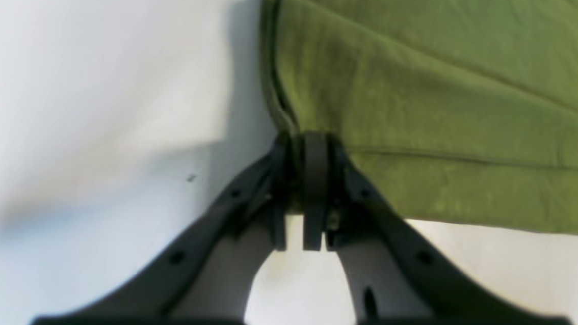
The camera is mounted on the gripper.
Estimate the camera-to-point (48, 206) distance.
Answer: 9.1 cm
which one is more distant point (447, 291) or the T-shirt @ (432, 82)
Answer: The T-shirt @ (432, 82)
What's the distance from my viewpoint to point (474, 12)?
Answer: 17.3 cm
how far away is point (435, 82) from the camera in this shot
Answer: 14.7 cm
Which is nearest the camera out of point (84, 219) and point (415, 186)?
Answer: Point (84, 219)
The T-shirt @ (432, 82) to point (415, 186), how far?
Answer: 5.8 cm
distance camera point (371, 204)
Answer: 7.9 cm
